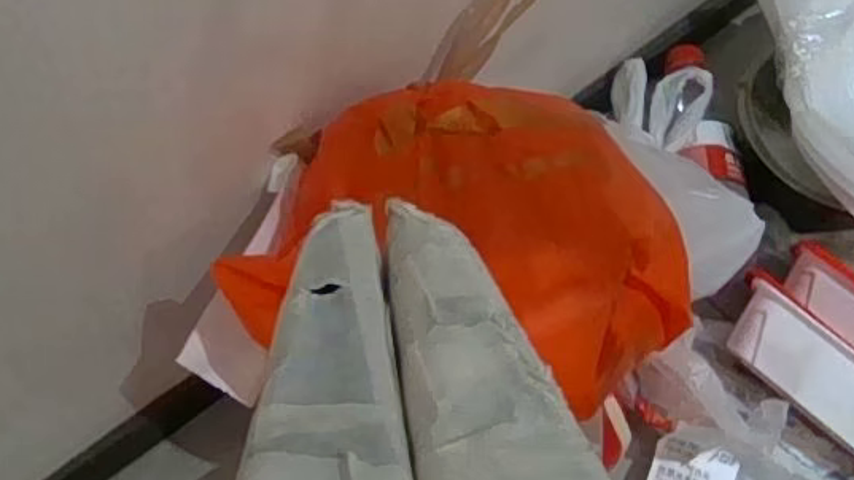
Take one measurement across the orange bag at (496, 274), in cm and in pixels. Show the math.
Physical size ≈ 20.0 cm
Opposite edges: (354, 106), (600, 398)
Size in pixels = √((600 - 354)² + (398 - 106)²) = 382 px
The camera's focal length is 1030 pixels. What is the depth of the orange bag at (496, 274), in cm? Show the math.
Distance from the camera = focal length × physical size / size in pixels = 1030 × 20.0 / 382 = 53.9 cm
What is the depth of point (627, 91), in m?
0.846
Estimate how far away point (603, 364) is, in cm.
50.5
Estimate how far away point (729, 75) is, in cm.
90.2
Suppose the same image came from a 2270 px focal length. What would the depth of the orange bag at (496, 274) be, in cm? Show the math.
Distance from the camera = focal length × physical size / size in pixels = 2270 × 20.0 / 382 = 118.8 cm
